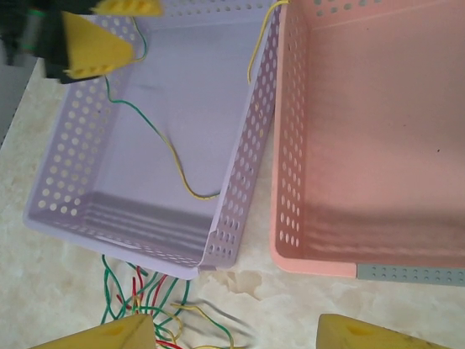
how much further forward from the fingertips to the empty pink basket at (385, 126)
25.6 centimeters.

I need to line up with the empty pink basket at (385, 126). How far sideways?
Right: 15.0 centimeters.

